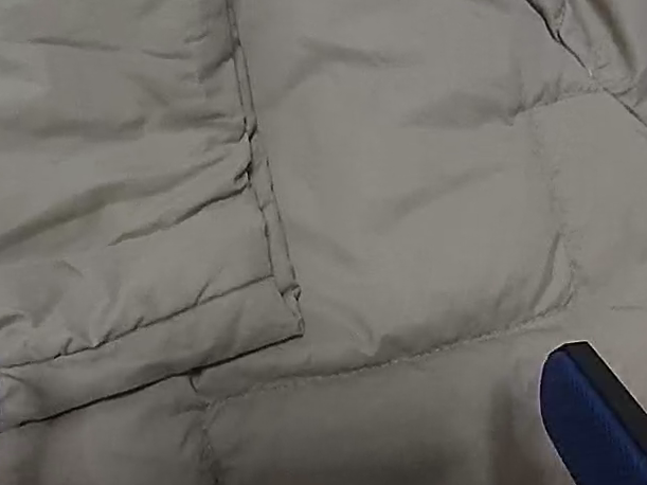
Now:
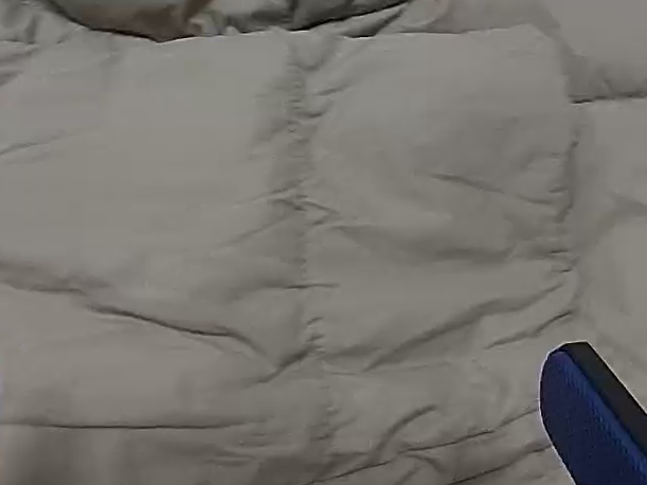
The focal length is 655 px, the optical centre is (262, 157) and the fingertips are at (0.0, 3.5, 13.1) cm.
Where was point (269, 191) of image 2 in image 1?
out of view
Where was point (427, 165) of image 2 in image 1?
[23, 29]
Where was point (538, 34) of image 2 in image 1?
out of view
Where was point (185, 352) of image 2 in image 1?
out of view
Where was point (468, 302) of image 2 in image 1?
[81, 186]
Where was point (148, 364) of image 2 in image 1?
out of view
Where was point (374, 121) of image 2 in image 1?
out of view
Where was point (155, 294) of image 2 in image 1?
out of view
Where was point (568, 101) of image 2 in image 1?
out of view
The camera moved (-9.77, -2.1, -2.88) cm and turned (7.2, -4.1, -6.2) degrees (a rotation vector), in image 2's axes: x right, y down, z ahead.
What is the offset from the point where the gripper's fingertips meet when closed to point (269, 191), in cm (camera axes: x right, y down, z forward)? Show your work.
Same point in image 1: out of view, so can't triangulate
Estimated depth ~ 18.0 cm
Right of the camera = (x - centre x) * depth / focal length = (269 - 262) * 18.0 / 655 = 0.2 cm
Down from the camera = (y - centre y) * depth / focal length = (191 - 157) * 18.0 / 655 = 0.9 cm
Offset = (right, down, depth) - fingertips = (0.2, 0.9, 18.0) - (0.0, 3.5, 13.1) = (0.2, -2.6, 4.9) cm
Would closing now pinch that exact spot? no
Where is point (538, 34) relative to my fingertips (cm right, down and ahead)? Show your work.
Same point in image 1: out of view, so can't triangulate
Estimated depth ~ 20.7 cm
Right of the camera ~ 9.4 cm
Down from the camera ~ -4.2 cm
Offset = (right, down, depth) - fingertips = (9.4, -4.2, 20.7) - (0.0, 3.5, 13.1) = (9.4, -7.7, 7.6) cm
Would closing now pinch that exact spot? no
